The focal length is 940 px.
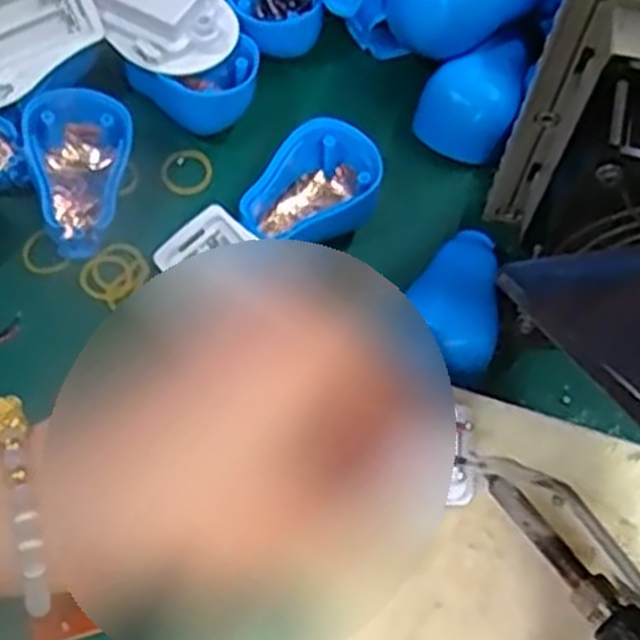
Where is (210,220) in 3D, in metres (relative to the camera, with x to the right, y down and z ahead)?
(-0.047, -0.042, 0.404)

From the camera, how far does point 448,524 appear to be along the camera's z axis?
0.325m

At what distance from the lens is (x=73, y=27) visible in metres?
0.427

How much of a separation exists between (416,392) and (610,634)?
8.8 cm

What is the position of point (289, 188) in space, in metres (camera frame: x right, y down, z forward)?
(-0.014, -0.058, 0.423)

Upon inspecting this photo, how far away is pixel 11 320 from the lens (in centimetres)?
40.0

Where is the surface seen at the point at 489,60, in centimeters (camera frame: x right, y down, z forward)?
(7.7, -11.7, 43.5)

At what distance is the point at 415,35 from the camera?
1.404ft

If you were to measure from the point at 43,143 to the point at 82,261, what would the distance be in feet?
0.177

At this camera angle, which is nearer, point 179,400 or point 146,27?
point 179,400

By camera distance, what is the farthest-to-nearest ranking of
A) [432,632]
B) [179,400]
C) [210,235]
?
[210,235] → [432,632] → [179,400]

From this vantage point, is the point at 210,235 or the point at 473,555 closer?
the point at 473,555

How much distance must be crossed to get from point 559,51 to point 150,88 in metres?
0.182

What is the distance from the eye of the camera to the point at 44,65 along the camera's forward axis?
0.415m

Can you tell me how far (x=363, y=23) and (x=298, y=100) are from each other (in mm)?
46

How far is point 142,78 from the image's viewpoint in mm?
423

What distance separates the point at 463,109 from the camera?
434 mm

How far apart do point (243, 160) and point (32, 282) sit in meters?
0.111

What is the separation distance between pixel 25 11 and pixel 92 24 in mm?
28

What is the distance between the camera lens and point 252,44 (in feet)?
1.391

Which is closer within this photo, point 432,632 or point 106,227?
point 432,632

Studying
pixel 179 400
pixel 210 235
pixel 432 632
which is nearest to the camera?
pixel 179 400

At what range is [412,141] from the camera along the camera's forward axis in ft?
1.474
